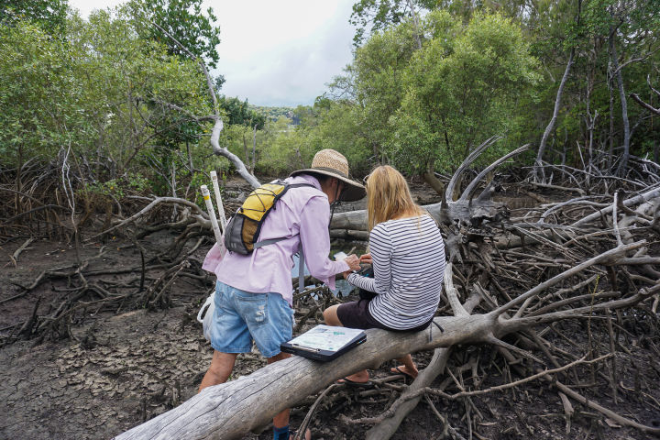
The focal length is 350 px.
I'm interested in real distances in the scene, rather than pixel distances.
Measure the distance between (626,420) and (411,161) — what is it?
994cm

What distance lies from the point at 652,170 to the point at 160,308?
13.2 m

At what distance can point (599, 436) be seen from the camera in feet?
5.97

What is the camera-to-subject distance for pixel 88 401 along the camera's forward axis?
104 inches

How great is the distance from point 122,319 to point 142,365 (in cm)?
114

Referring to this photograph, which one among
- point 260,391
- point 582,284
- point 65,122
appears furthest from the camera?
point 65,122

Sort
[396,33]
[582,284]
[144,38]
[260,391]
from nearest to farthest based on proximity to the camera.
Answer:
[260,391] → [582,284] → [144,38] → [396,33]

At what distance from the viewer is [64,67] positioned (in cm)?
580

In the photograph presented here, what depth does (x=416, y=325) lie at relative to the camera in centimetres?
204

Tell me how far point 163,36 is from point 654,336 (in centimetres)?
954

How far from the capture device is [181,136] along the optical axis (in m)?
6.93

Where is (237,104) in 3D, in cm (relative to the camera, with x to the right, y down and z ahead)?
(-743, -935, 2848)

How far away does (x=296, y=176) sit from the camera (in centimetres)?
204

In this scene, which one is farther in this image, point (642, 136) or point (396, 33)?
point (396, 33)

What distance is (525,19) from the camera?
17031 mm

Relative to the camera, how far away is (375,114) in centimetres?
1441

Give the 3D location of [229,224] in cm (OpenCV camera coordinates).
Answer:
(-52, 2, 185)

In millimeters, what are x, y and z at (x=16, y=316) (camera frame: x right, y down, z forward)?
(-3632, 1119, 4086)

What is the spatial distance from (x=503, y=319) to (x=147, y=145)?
24.0ft

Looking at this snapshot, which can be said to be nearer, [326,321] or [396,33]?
[326,321]

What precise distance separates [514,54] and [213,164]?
9186 millimetres

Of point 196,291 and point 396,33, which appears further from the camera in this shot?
point 396,33

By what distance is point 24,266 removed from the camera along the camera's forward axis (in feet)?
18.0
